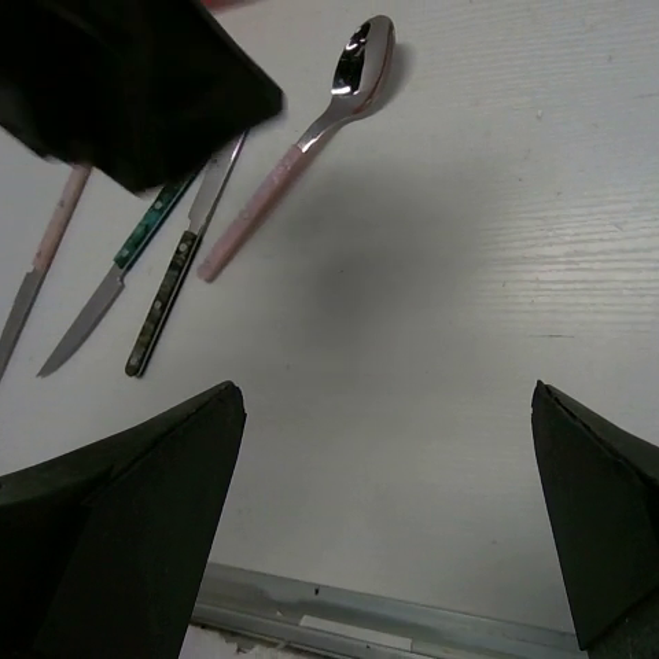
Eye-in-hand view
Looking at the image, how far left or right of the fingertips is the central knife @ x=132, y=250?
Left by 0.204 metres
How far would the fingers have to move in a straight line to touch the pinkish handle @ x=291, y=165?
0.260 metres
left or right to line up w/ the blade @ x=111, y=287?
Left
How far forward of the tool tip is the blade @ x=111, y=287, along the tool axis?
0.209 metres
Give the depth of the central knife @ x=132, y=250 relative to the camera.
0.403 metres
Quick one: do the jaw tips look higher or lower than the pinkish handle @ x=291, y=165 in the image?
Lower
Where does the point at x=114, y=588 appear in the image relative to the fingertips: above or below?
Below
